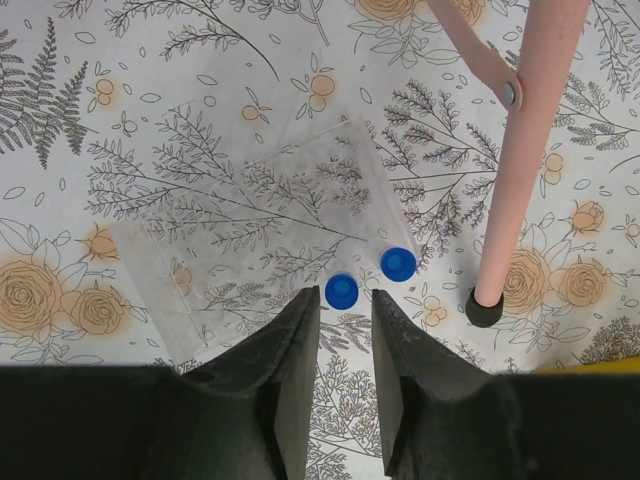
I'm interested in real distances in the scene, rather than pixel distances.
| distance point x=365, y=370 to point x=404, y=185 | 10.9 cm |
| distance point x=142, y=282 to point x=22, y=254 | 6.6 cm |
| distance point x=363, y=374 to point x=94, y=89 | 21.6 cm |
